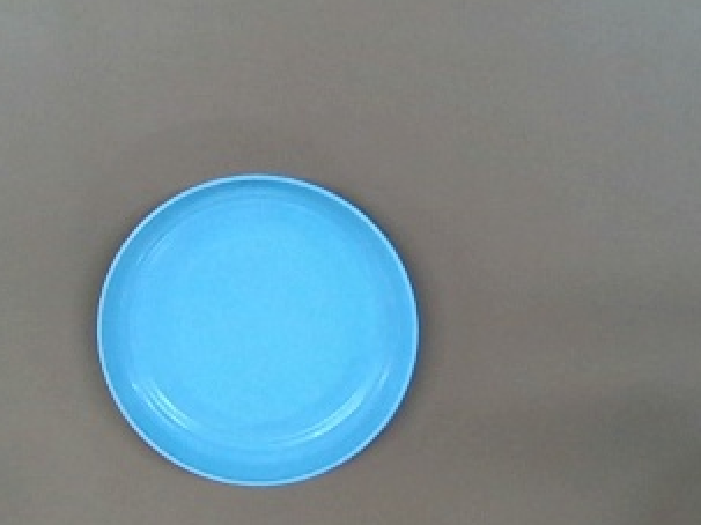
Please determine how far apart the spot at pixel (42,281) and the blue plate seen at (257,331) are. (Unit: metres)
0.142 metres
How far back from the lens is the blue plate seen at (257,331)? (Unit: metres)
0.569 metres
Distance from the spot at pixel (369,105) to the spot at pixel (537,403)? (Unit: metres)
0.224 metres
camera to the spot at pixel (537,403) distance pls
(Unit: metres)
0.598 metres
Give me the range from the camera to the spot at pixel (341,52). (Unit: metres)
0.551 metres
